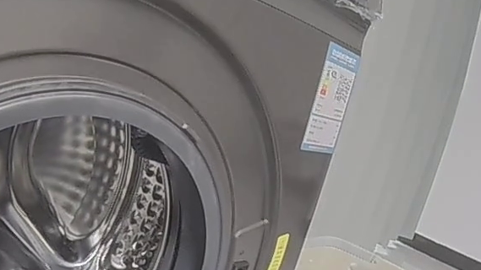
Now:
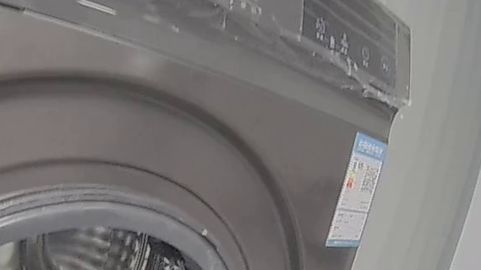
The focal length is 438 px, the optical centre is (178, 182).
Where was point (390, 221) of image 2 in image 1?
[368, 156]
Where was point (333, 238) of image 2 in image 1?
[308, 142]
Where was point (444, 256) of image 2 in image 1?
[420, 191]
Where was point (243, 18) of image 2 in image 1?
out of view
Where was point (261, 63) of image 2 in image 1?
out of view
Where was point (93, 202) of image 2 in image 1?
[79, 91]
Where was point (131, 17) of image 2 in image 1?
out of view
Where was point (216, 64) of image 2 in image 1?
out of view
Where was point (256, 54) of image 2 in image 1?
out of view
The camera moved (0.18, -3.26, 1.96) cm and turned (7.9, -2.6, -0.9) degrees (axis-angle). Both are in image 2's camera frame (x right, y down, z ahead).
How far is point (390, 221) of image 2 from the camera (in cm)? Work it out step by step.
Same point in image 1: (368, 156)
Lens distortion: too large to triangulate
Estimated depth ≈ 163.8 cm
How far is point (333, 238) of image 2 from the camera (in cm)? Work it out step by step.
Same point in image 1: (308, 142)
Lens distortion: too large to triangulate
Estimated depth ≈ 41.4 cm
